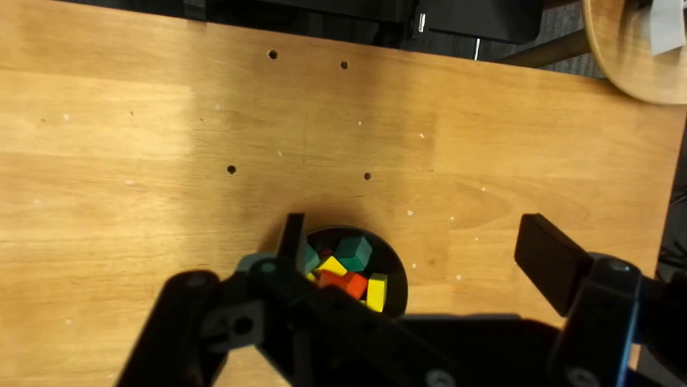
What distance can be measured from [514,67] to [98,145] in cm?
49.4

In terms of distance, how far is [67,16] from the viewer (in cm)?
37.4

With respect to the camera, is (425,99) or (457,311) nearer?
(425,99)

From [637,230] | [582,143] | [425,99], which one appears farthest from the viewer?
[637,230]

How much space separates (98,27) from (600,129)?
0.63 meters

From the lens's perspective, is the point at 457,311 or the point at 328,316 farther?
the point at 457,311

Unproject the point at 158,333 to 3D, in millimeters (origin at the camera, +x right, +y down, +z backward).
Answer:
(-41, 30, -87)

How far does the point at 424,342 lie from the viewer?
0.08m

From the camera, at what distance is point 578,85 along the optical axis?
54.0 centimetres

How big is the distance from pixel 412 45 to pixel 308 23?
127 mm

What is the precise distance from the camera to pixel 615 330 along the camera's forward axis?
8.3 cm

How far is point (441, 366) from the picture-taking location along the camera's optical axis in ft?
0.23

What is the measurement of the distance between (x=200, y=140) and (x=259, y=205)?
9.5 centimetres

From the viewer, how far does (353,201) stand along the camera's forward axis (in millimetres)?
479

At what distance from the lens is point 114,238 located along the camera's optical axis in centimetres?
41.3

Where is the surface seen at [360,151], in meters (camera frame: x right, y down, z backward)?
(0.019, -0.053, -0.471)

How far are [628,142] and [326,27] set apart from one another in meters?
0.47

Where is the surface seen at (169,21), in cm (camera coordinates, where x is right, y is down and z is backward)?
(-17.6, -17.6, -39.7)

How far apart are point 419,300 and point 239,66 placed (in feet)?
1.20

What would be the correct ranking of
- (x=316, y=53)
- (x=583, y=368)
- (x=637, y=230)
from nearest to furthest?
1. (x=583, y=368)
2. (x=316, y=53)
3. (x=637, y=230)

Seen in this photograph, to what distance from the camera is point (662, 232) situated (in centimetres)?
62.9

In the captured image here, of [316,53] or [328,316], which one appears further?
[316,53]

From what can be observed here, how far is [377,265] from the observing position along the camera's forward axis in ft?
1.58
